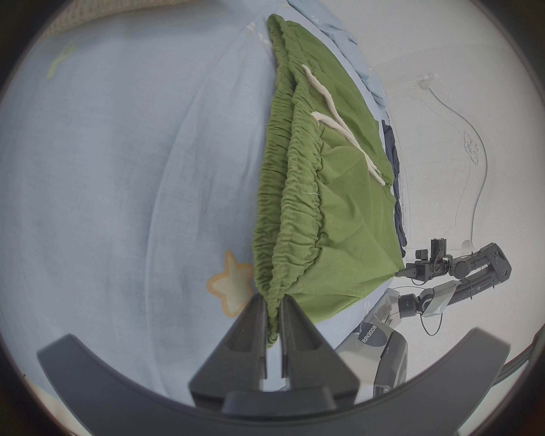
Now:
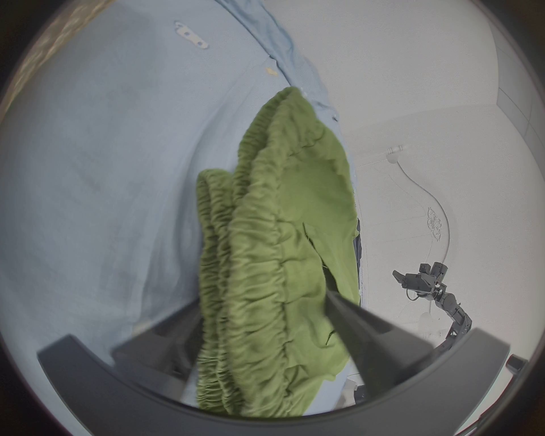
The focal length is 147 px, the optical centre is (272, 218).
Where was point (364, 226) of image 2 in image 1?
[403, 148]
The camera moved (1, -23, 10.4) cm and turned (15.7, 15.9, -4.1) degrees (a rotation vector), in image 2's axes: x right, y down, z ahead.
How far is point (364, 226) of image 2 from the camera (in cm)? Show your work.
Match in image 1: (403, 148)
Lens distortion: too large to triangulate
Depth by eye ≈ 95.7 cm
